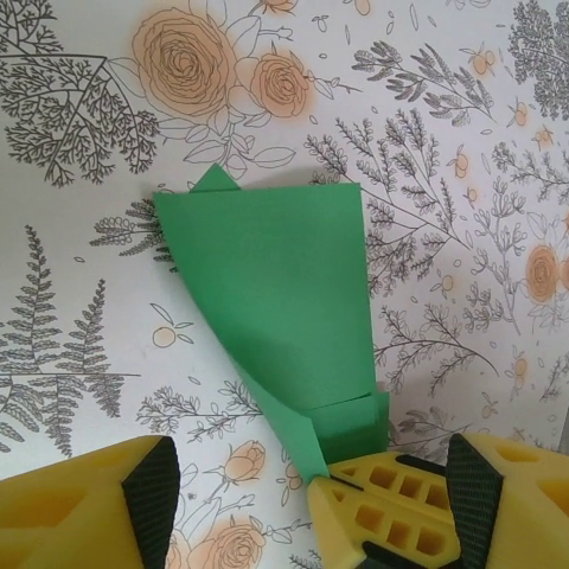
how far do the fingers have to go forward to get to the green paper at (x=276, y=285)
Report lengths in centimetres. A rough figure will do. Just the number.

10

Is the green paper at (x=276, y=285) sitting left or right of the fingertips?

left

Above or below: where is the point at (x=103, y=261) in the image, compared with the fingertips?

above

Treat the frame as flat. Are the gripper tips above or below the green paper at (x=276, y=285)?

below

